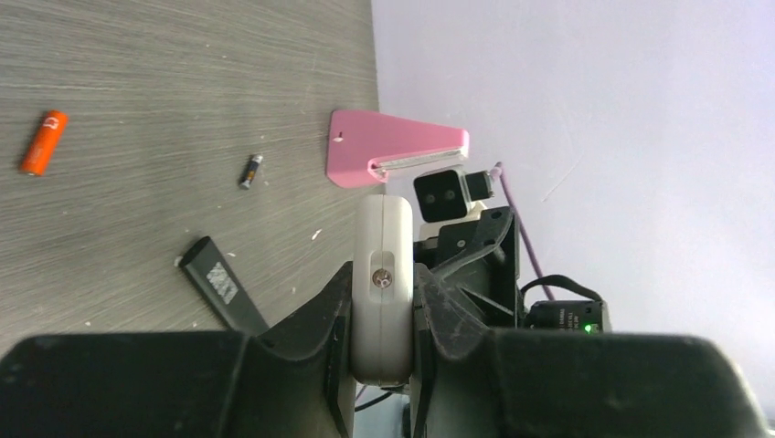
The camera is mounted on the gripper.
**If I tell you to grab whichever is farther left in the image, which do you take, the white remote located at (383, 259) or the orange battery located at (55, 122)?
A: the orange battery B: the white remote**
A

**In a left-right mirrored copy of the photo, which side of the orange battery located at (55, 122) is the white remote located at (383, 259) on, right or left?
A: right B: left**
B

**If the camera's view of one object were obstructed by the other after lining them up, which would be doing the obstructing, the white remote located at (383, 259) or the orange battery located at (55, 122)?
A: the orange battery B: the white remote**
B

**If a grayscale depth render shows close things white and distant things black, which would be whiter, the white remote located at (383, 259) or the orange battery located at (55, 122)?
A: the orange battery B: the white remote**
B

